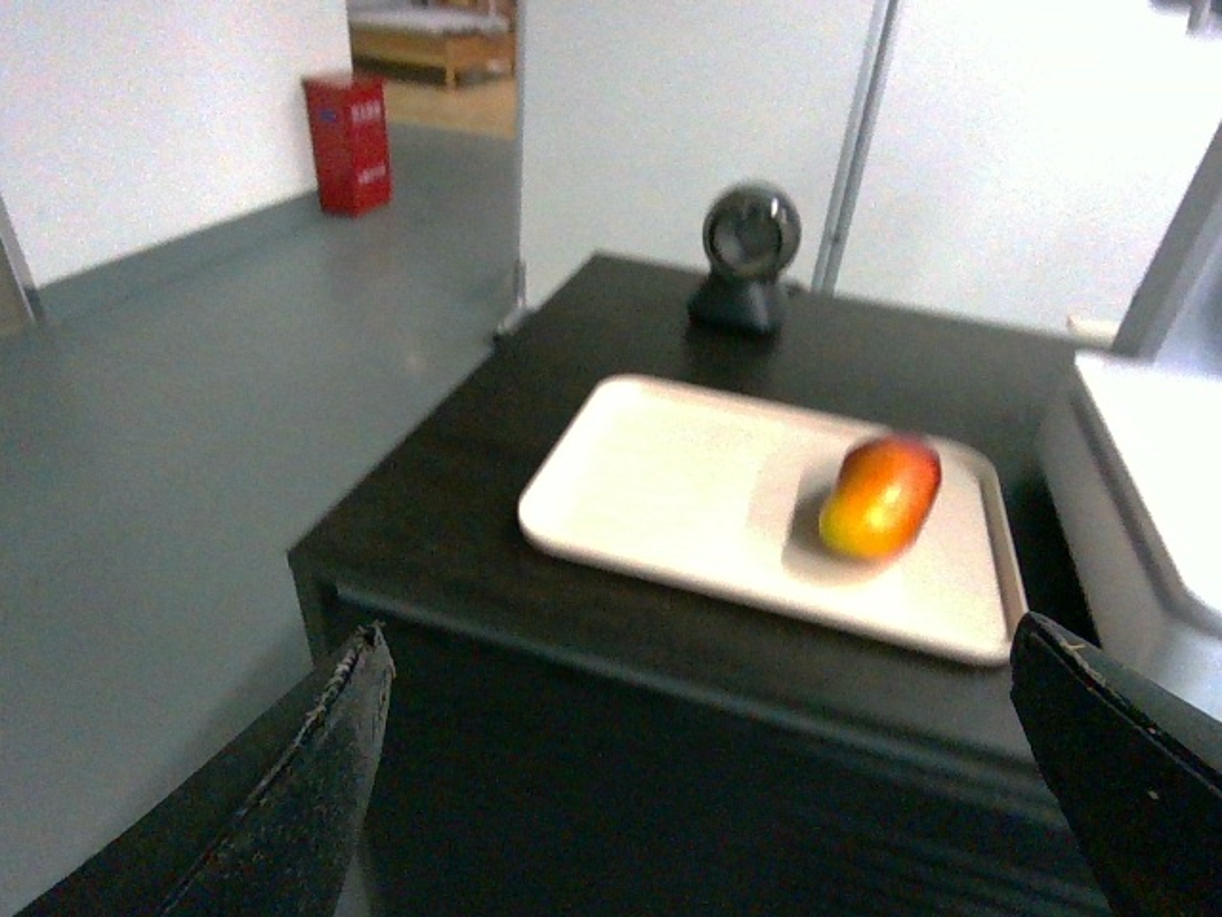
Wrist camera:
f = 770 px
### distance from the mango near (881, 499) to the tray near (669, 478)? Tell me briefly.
Straight line: 14.5 cm.

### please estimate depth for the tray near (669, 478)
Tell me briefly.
Roughly 53.1 cm.

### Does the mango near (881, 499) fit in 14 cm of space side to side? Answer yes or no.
Yes

